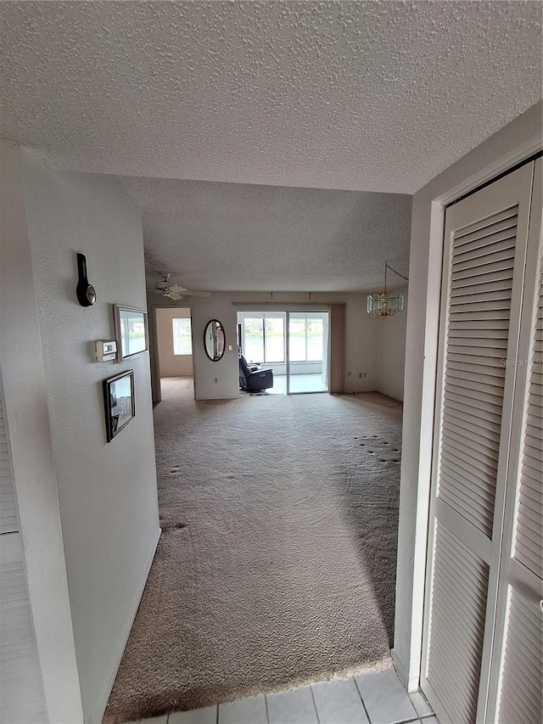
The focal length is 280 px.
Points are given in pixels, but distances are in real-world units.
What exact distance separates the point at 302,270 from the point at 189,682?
370 cm

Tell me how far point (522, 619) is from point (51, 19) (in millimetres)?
1691

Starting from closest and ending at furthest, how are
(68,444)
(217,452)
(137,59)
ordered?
1. (137,59)
2. (68,444)
3. (217,452)

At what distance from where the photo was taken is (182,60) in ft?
1.81

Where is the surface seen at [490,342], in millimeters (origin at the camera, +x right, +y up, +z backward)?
(668, 59, -856)

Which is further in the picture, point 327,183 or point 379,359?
point 379,359

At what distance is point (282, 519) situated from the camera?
233cm

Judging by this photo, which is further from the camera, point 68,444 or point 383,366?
point 383,366

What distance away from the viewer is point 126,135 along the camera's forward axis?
768mm

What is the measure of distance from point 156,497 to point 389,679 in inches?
66.1

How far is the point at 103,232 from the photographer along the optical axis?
4.32ft

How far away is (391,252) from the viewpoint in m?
2.88

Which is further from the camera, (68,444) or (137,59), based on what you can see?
(68,444)

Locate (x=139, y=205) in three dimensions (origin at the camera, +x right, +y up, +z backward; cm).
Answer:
(-83, 98, -176)

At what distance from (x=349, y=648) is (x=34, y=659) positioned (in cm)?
132

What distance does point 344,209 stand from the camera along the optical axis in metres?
1.84

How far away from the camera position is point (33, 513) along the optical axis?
881 millimetres

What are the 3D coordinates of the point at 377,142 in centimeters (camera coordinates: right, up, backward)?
(30, 63, -80)

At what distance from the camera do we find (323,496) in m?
2.67

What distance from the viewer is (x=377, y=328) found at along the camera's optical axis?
21.4 ft

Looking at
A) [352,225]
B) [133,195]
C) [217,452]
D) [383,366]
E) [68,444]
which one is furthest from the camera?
[383,366]

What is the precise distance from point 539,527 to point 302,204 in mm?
1825

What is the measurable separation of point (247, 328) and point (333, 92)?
797 centimetres
